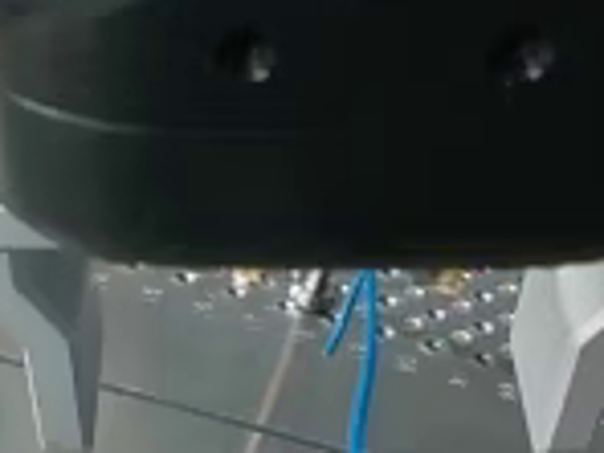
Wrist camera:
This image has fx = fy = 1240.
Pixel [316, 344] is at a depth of forty-six centimetres.
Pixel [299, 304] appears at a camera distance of forty-eight centimetres.
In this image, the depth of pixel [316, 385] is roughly forty-four centimetres.
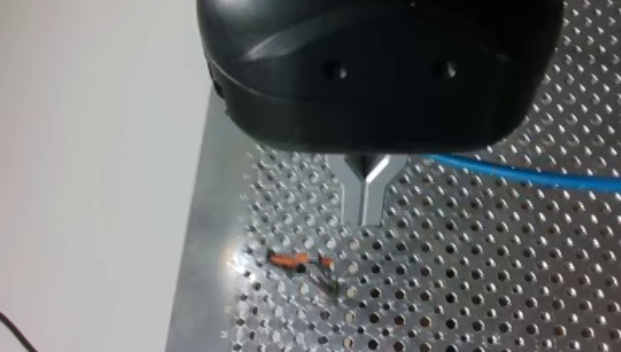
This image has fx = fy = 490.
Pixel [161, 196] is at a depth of forty-six centimetres.
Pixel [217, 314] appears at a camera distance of forty-one centimetres.
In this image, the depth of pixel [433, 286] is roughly thirty-nine centimetres.
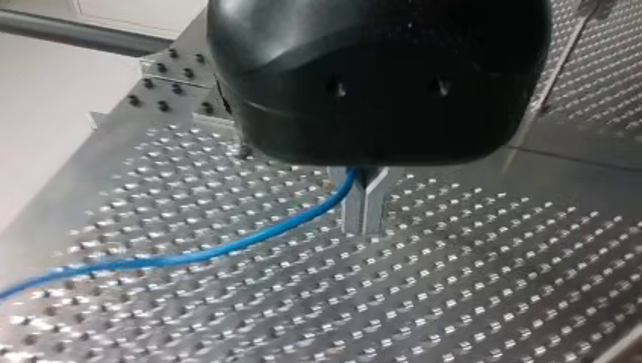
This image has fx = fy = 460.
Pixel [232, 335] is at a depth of twenty-nine centimetres.
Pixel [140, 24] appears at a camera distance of one hundred eighty-six centimetres.
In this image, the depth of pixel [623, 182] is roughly forty-three centimetres.
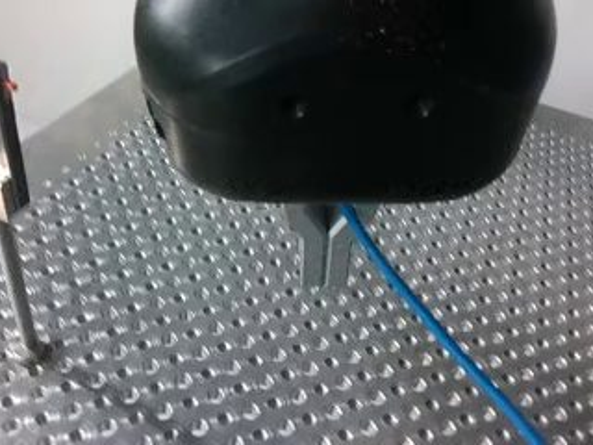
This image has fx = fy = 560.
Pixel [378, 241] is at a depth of forty-two centimetres.
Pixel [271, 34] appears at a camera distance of seven centimetres.
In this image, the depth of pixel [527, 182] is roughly fifty-two centimetres.
